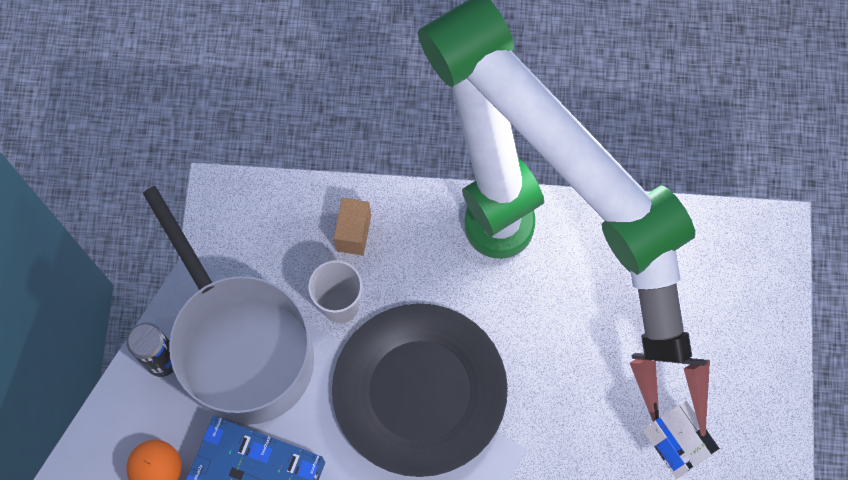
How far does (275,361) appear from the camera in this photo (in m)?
2.090

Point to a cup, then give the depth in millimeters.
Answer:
(336, 290), 2123 millimeters

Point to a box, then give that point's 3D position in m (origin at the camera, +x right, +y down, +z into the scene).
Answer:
(680,440), at (0.340, 0.266, 1.844)

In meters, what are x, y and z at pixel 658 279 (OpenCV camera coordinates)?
(0.302, 0.051, 1.787)

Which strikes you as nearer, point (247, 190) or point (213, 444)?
point (213, 444)

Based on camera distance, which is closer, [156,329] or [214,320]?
[156,329]

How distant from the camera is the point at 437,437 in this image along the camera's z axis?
2.053m

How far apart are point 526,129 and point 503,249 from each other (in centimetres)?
39.7

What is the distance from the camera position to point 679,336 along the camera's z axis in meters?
1.816

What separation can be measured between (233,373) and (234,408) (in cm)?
5.3

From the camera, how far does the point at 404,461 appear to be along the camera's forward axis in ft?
6.672

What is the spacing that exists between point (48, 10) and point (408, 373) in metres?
1.592

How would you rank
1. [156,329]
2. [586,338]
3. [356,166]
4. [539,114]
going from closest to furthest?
[539,114] < [156,329] < [586,338] < [356,166]

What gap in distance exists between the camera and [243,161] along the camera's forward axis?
3.099 m

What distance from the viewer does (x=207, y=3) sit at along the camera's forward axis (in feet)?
10.553

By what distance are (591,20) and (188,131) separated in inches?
37.50

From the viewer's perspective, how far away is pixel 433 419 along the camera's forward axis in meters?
2.061

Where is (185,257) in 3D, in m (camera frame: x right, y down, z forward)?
(-0.346, 0.025, 2.016)

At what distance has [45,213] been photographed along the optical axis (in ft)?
8.212
